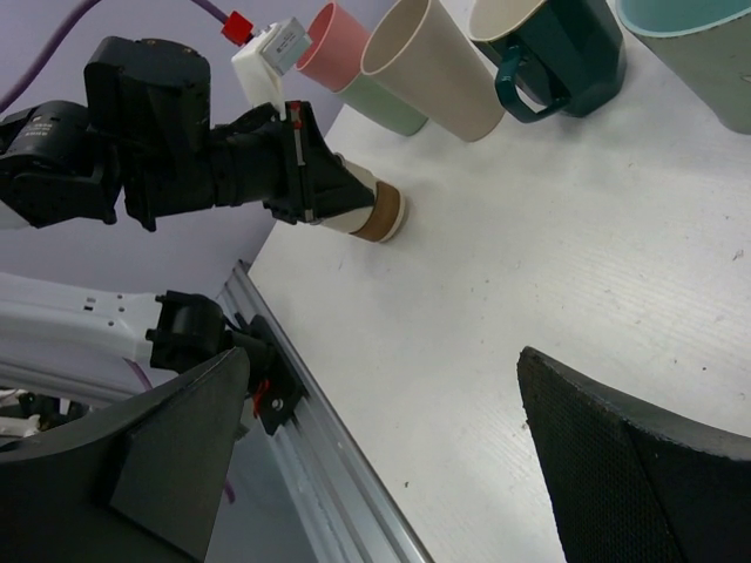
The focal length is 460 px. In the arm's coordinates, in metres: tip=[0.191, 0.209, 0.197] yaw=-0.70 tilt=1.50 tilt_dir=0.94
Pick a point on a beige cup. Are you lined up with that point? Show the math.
Beige cup: at (418, 53)
Going straight down, the gripper lands at: (628, 450)
Offset right in the image ~ -0.031 m
Offset up in the image ~ 0.299 m
Image right, in the arm's axes = (cos(yaw), sin(yaw)) = (cos(-0.70), sin(-0.70)) = (0.765, -0.644)
Image up, in the arm's axes = (-sin(yaw), cos(yaw)) = (0.644, 0.765)
Move = offset right * image right + offset up * image up = -0.031 * (0.765, -0.644) + 0.299 * (0.644, 0.765) = (0.169, 0.249) m
New position = tip + move = (0.191, 0.209) + (0.169, 0.249) = (0.360, 0.458) m
Length of the move = sqrt(0.169**2 + 0.249**2) = 0.301 m
Lined up (within 0.02 m)? 0.301 >= 0.02, so no
